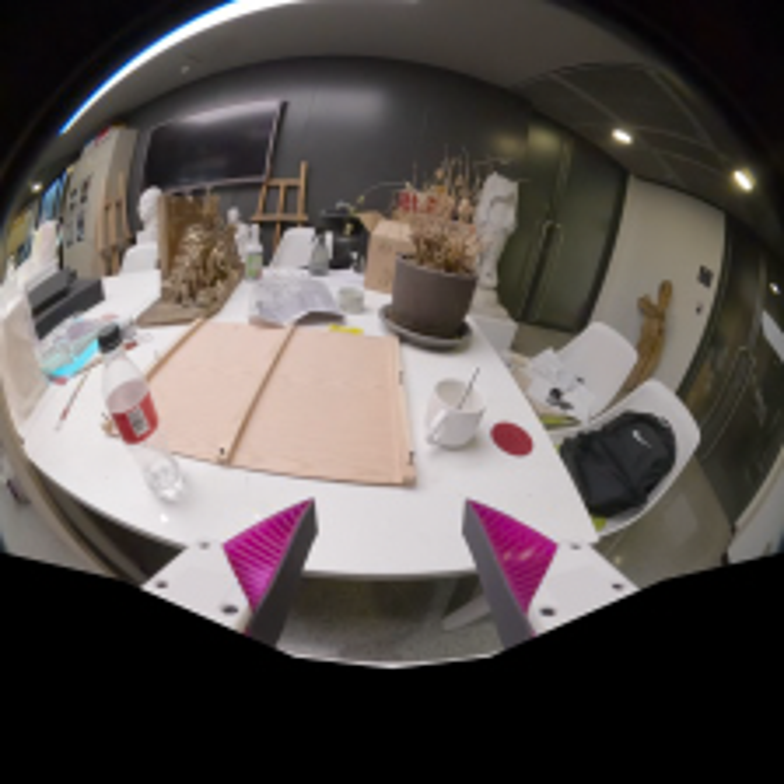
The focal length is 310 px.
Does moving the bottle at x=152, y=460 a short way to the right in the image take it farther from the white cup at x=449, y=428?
no
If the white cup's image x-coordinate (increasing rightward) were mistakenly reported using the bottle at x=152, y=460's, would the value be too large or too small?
too small
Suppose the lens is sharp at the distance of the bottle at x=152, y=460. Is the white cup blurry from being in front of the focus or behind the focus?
behind the focus
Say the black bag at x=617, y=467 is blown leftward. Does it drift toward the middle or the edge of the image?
the middle
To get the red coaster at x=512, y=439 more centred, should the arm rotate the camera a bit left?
no
